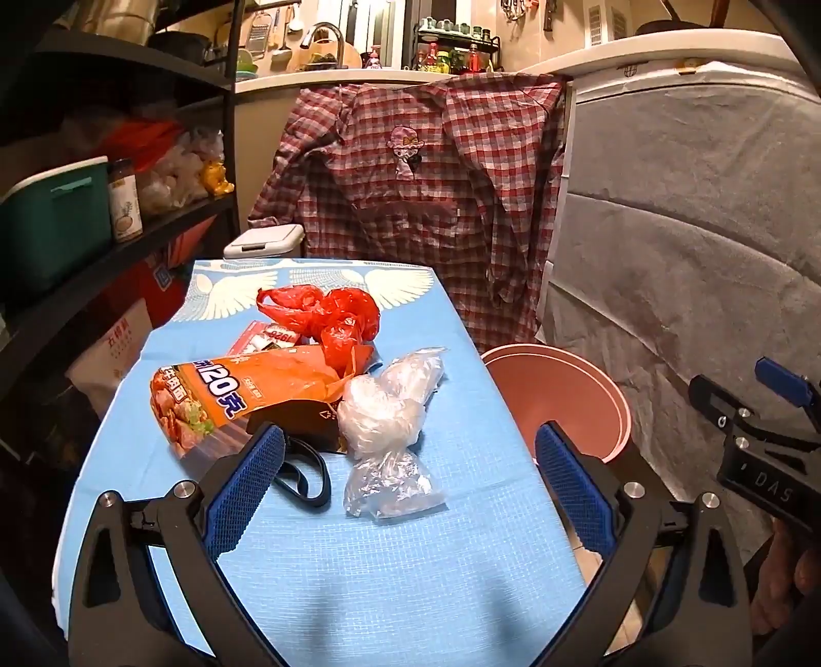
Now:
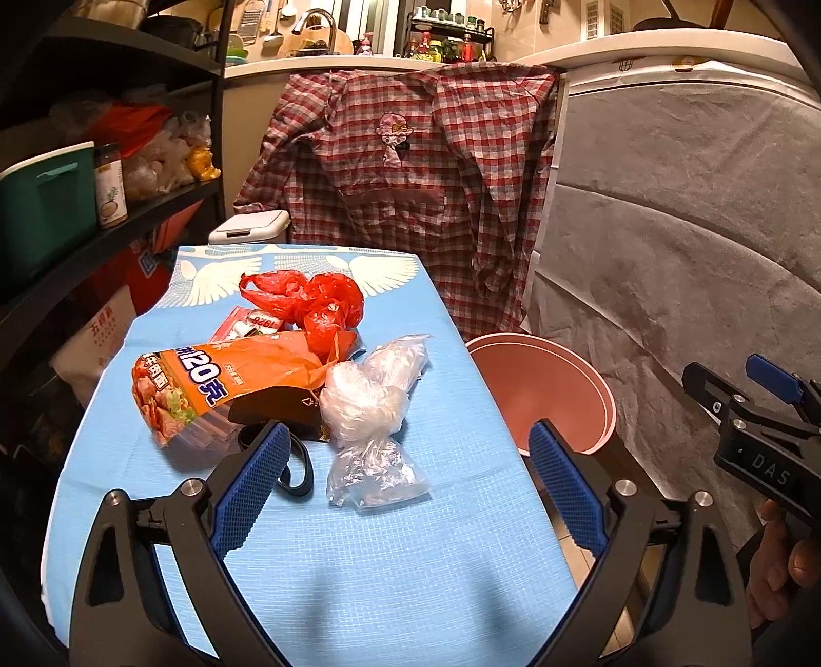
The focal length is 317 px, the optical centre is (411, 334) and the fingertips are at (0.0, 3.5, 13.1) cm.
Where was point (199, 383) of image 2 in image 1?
[218, 396]
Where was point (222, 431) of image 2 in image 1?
[240, 443]
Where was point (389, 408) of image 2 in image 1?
[405, 421]
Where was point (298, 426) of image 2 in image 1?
[315, 438]
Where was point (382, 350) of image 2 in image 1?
[398, 363]
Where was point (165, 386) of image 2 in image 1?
[184, 398]
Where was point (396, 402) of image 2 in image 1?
[413, 414]
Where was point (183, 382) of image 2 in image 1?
[202, 395]
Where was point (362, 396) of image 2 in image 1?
[379, 409]
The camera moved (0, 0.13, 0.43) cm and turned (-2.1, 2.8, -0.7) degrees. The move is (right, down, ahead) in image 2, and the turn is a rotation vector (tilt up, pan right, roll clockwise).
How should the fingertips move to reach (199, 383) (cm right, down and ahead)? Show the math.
Match in image 1: (218, 396)
Lens distortion: too large to triangulate
Depth ≈ 19.0 cm
Right of the camera ≈ -15.3 cm
Down from the camera ≈ 3.6 cm
Offset = (right, down, depth) − fingertips = (-15.3, 3.6, 19.0) − (0.0, 3.5, 13.1) = (-15.3, 0.1, 5.9) cm
Between the fingers? no
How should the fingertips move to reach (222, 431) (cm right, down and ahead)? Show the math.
Match in image 1: (240, 443)
Lens distortion: too large to triangulate
Depth ≈ 23.1 cm
Right of the camera ≈ -16.4 cm
Down from the camera ≈ 8.5 cm
Offset = (right, down, depth) − fingertips = (-16.4, 8.5, 23.1) − (0.0, 3.5, 13.1) = (-16.4, 5.0, 10.0) cm
Between the fingers? no
